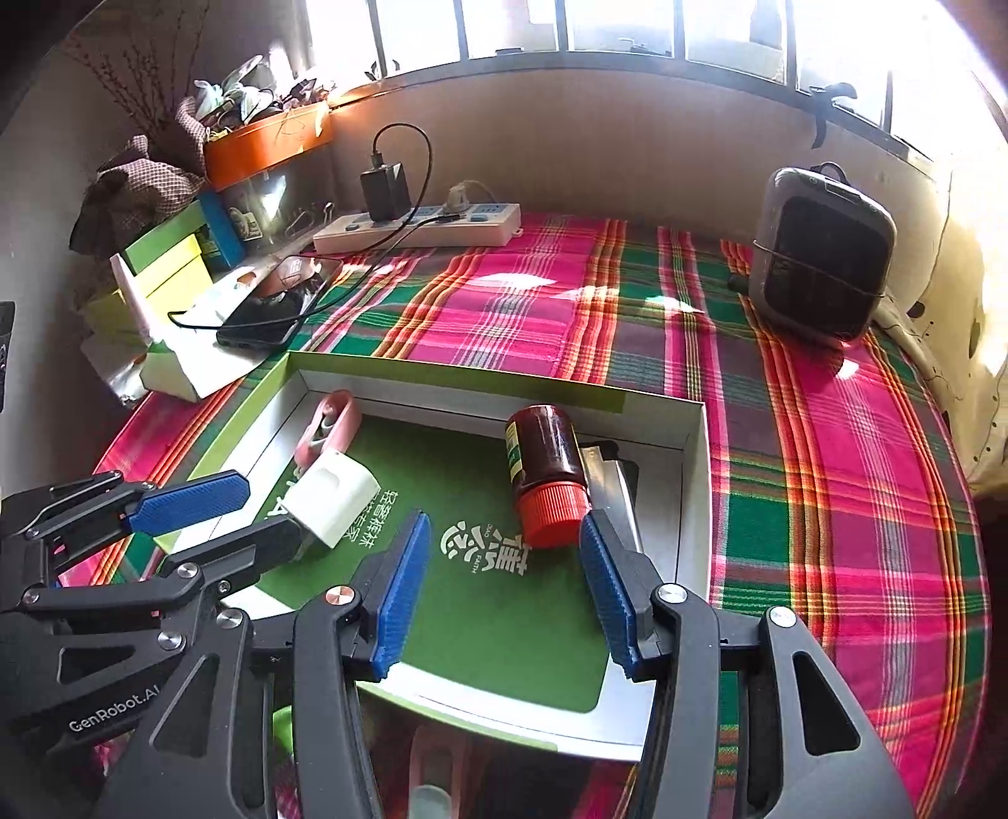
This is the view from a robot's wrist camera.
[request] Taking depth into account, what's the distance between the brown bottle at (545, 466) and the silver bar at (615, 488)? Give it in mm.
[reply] about 36 mm
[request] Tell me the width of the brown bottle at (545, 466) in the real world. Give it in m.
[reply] about 0.029 m
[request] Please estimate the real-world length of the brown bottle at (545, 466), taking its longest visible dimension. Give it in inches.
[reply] about 2.4 in
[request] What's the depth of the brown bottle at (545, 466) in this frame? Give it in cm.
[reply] about 15.1 cm
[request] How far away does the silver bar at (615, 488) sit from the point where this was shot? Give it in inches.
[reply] about 6.4 in
